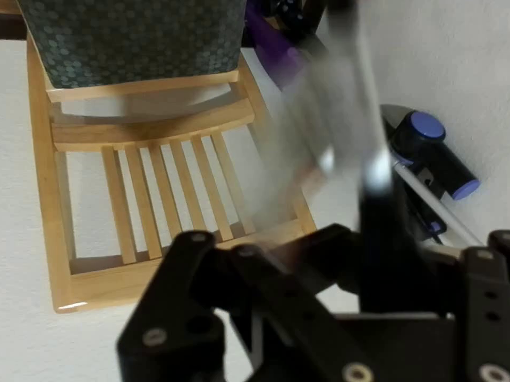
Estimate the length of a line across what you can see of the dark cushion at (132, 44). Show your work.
Real size: about 38.3 cm
Edges: (35, 44), (240, 44)
Size in the image = 240 - 35 = 205 px
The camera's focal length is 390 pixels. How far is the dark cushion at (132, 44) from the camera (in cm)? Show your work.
Depth = focal length * real size / size in the image = 390 * 38.3 / 205 = 72.9 cm
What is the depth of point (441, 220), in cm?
92.2
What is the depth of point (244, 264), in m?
0.12
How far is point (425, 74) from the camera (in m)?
0.93
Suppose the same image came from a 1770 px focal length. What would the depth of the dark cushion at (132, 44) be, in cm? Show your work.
Depth = focal length * real size / size in the image = 1770 * 38.3 / 205 = 330.7 cm
